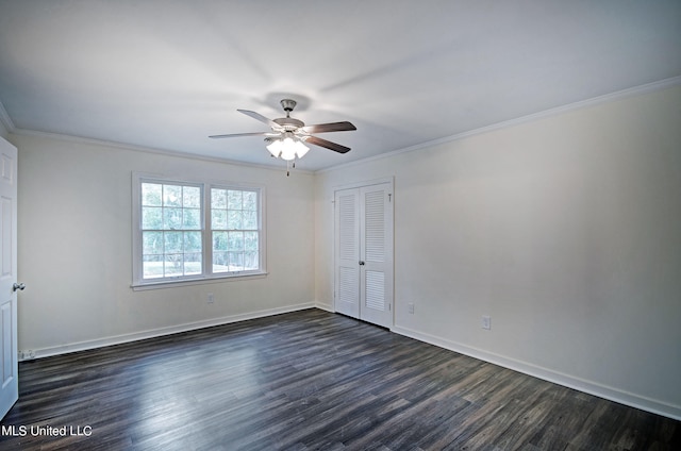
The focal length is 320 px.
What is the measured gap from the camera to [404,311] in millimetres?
4395

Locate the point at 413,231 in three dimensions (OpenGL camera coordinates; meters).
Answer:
(0.97, -0.08, -4.29)

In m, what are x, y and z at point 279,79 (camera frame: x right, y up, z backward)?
(-0.45, 1.07, -2.37)

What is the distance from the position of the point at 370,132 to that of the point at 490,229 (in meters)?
1.68

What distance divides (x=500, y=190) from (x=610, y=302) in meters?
1.36

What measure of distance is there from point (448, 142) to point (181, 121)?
297 cm

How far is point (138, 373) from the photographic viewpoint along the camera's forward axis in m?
3.17

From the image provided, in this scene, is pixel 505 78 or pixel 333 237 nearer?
pixel 505 78

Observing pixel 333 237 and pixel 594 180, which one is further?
pixel 333 237

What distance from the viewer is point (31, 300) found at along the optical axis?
3.54m

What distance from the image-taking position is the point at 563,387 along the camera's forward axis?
289 centimetres

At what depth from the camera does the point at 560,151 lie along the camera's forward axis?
9.80 feet

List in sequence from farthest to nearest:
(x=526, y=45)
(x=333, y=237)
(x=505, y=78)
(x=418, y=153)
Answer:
1. (x=333, y=237)
2. (x=418, y=153)
3. (x=505, y=78)
4. (x=526, y=45)

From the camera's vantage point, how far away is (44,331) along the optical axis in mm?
3605

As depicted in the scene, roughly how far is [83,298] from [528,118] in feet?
17.3

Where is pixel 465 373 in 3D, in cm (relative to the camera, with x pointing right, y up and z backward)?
(124, -147, -319)

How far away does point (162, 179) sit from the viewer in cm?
441

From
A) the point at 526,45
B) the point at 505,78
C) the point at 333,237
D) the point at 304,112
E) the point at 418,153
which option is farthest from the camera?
the point at 333,237

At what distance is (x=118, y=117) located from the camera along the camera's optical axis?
10.3 ft

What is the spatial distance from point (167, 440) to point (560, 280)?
135 inches

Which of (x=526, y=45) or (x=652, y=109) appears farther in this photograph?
(x=652, y=109)

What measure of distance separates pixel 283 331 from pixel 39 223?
309 cm

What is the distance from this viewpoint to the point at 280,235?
5551 mm
